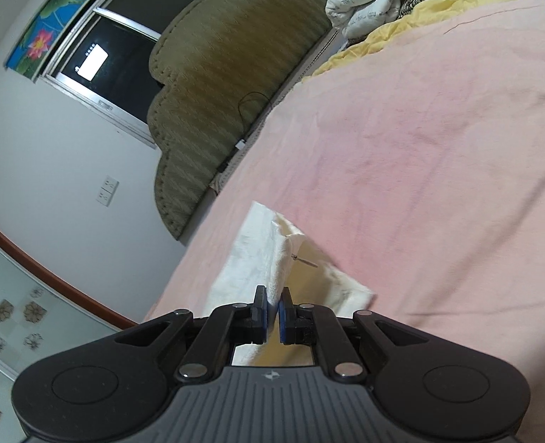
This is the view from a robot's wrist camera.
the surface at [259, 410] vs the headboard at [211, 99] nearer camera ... surface at [259, 410]
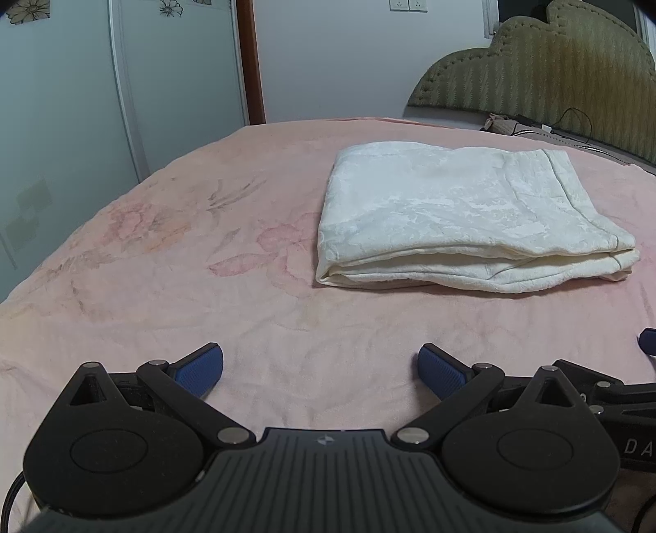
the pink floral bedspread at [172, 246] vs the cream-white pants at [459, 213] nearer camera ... cream-white pants
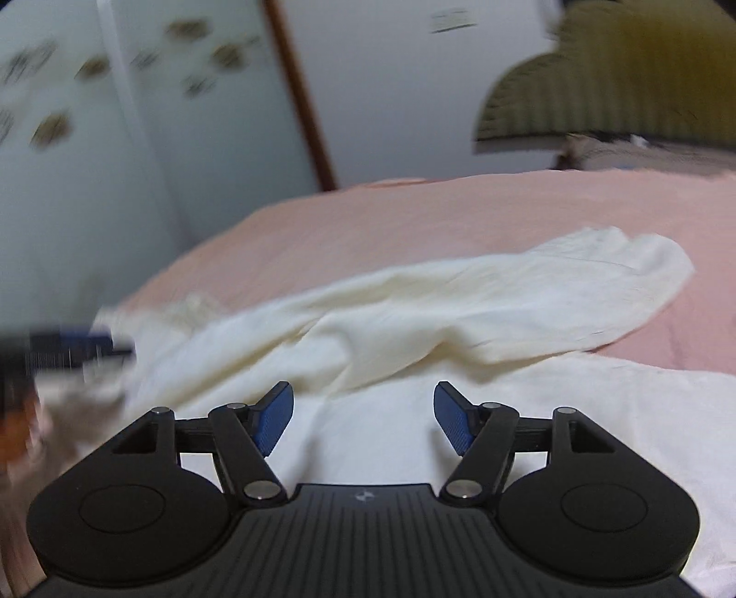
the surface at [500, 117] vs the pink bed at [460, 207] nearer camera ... pink bed at [460, 207]
